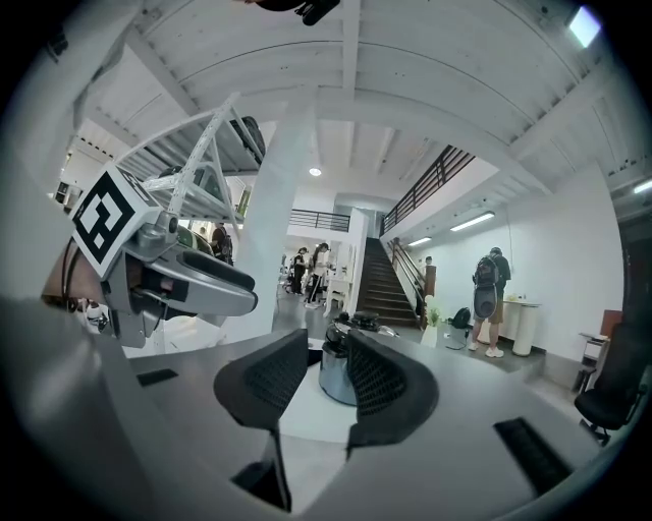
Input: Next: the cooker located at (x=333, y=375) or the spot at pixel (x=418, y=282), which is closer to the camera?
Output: cooker located at (x=333, y=375)
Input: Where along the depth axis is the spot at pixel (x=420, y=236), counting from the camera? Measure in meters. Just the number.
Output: 4.926
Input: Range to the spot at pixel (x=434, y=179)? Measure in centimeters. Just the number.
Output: 294.5
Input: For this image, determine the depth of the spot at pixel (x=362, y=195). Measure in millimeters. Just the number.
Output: 7375
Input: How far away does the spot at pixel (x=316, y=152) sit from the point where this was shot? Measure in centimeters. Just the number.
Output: 625.7
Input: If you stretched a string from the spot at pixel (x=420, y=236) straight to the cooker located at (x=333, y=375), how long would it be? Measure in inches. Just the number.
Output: 222.5
